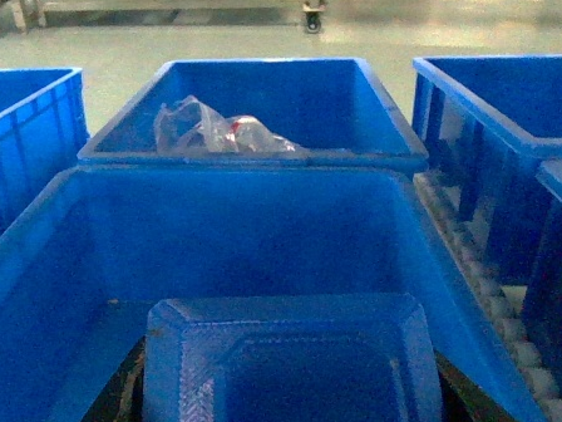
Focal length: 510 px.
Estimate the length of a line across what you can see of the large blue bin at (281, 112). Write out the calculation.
True span ≈ 35.5 cm
Edges: (125, 107), (403, 117)
Span in pixels = sqrt((403 - 125)^2 + (117 - 107)^2) = 278 px
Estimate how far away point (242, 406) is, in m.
0.071
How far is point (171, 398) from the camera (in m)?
0.072
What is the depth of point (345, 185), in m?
0.476
